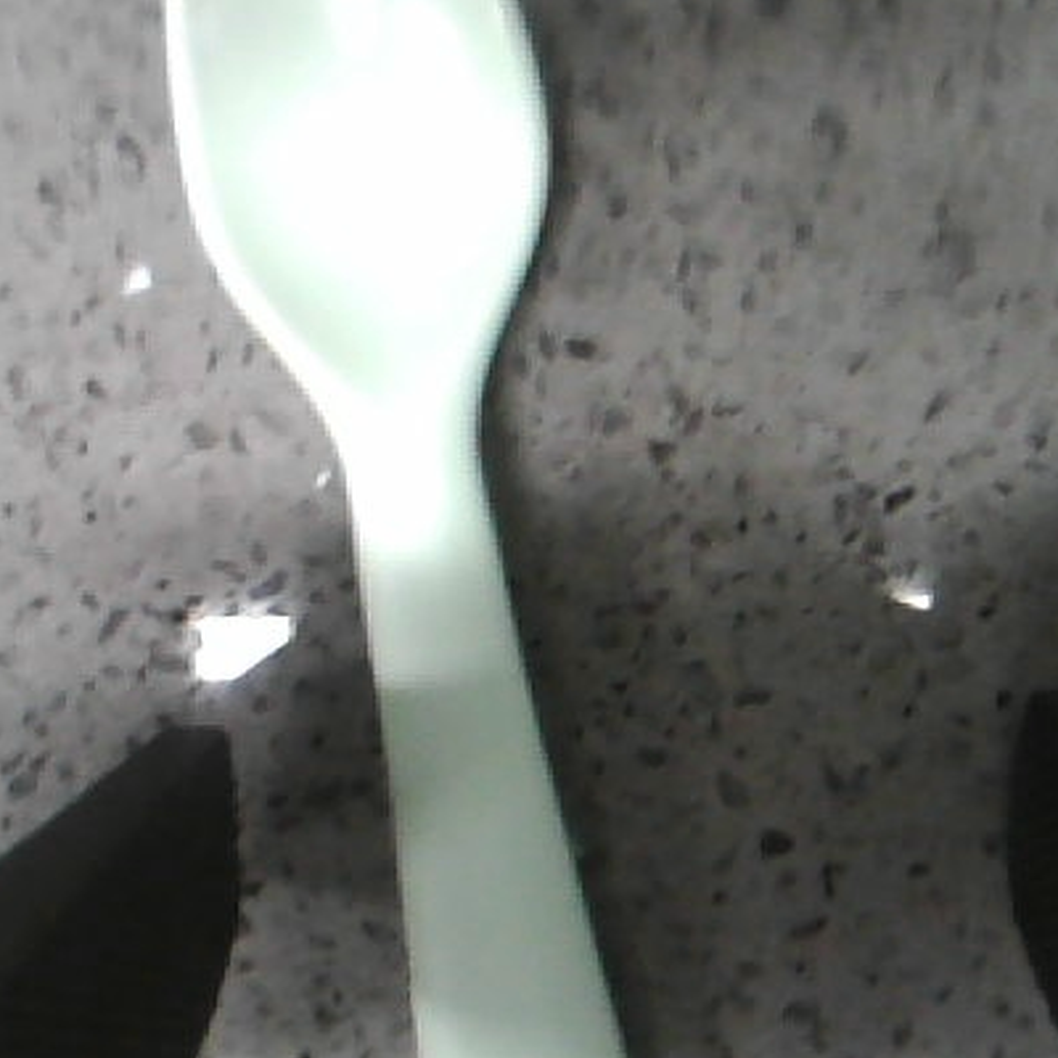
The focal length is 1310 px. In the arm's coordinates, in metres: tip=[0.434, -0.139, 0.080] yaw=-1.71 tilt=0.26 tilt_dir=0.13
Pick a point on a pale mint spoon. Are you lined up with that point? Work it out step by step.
Pale mint spoon: pixel (358, 99)
Going straight down, the gripper lands at: (627, 760)
Error right in the image ≈ -0.024 m
Error up in the image ≈ 0.061 m
Image right, in the arm's axes = (cos(yaw), sin(yaw)) = (cos(-1.71), sin(-1.71)) = (-0.139, -0.990)
Image up, in the arm's axes = (-sin(yaw), cos(yaw)) = (0.990, -0.139)
Move = error right × image right + error up × image up = -0.024 × (-0.139, -0.990) + 0.061 × (0.990, -0.139) = (0.064, 0.015) m
New position = tip + move = (0.434, -0.139) + (0.064, 0.015) = (0.498, -0.124) m
Distance to move = √(0.064² + 0.015²) = 0.066 m
Lined up (within 0.02 m)? 0.066 ≥ 0.02, so no
